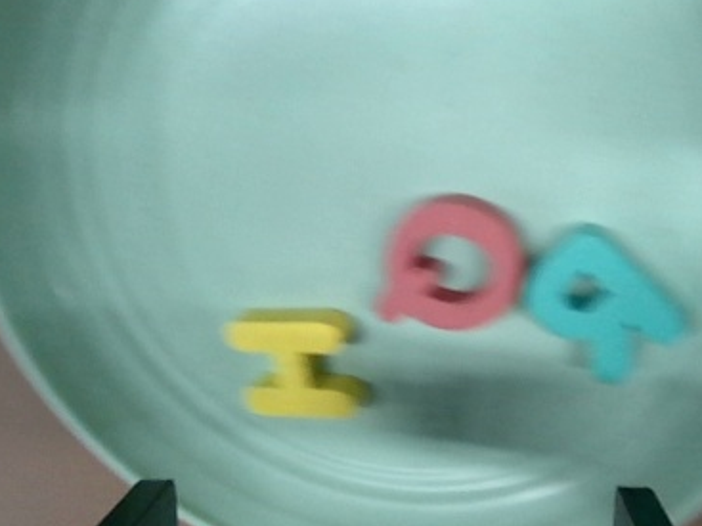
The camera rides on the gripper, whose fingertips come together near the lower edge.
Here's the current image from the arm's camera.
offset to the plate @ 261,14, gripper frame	3 centimeters to the left, then 11 centimeters up, then 2 centimeters forward
